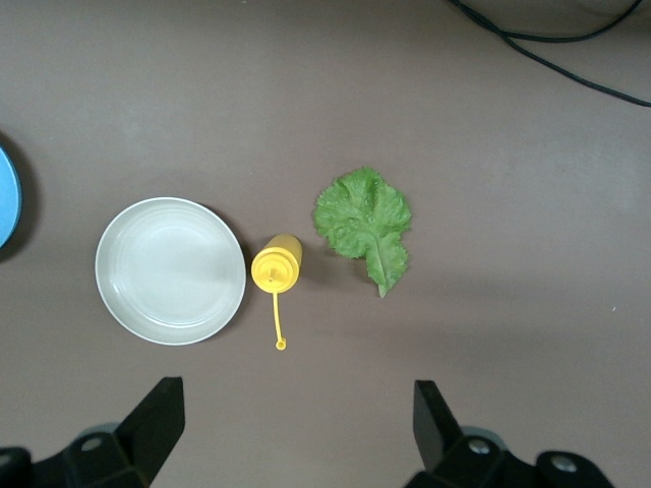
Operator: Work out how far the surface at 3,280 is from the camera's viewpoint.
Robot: roughly 21.4 in
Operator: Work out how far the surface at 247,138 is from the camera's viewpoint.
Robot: roughly 20.3 in
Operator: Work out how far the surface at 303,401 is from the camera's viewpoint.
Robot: roughly 22.2 in
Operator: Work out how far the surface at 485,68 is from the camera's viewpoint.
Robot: roughly 19.7 in
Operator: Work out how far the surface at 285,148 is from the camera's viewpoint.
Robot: roughly 20.3 in
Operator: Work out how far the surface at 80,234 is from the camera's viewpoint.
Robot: roughly 21.0 in
